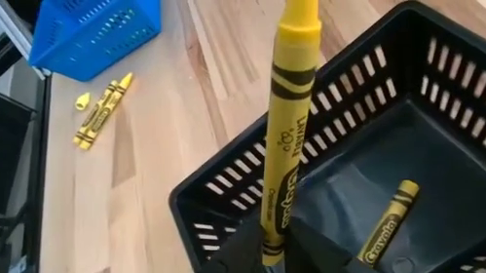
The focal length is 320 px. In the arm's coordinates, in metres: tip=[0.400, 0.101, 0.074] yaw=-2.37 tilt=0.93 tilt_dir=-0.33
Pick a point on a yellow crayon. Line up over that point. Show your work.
Yellow crayon: pixel (281, 127)
Spot straight below the gripper: (340, 262)
Offset right in the picture ≈ 0.020 m, ignoring height (the point only appears left of the landing spot because of the viewpoint)
Offset up in the picture ≈ 0.012 m
Picture right, in the arm's axes = (cos(yaw), sin(yaw)) = (cos(-2.37), sin(-2.37)) = (-0.717, -0.697)
Picture up, in the arm's axes = (-sin(yaw), cos(yaw)) = (0.697, -0.717)
Move = offset right × picture right + offset up × picture up = 0.020 × (-0.717, -0.697) + 0.012 × (0.697, -0.717) = (-0.006, -0.023) m
Target = tip + move = (0.400, 0.101) + (-0.006, -0.023) = (0.394, 0.078) m
Length of the move = √((-0.006)² + (-0.023)²) = 0.024 m
Lined up already (within 0.02 m)? 0.024 ≥ 0.02, so no
